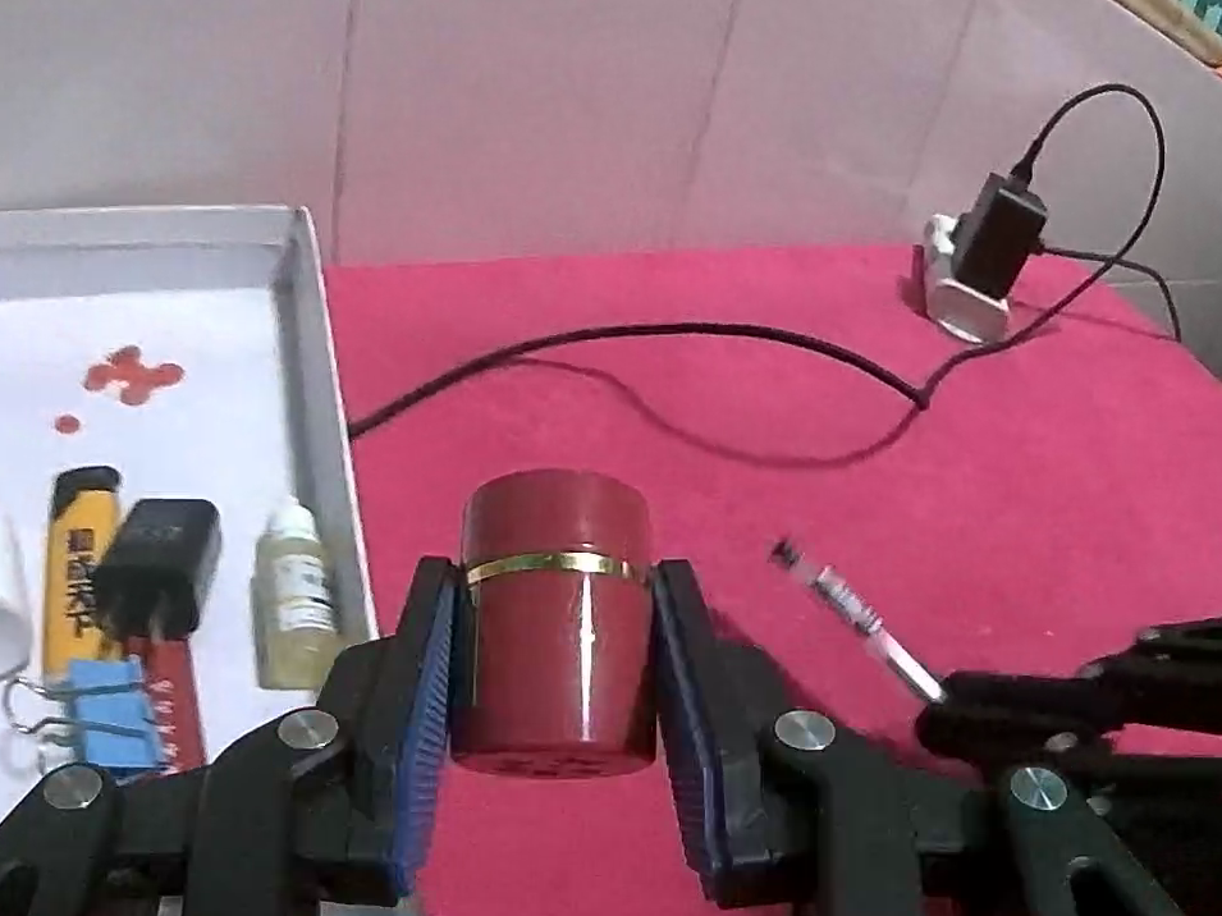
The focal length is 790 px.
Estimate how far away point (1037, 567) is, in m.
0.300
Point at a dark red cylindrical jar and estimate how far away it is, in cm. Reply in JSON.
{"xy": [555, 550], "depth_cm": 10.5}
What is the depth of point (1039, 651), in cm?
26.3
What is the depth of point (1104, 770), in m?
0.142
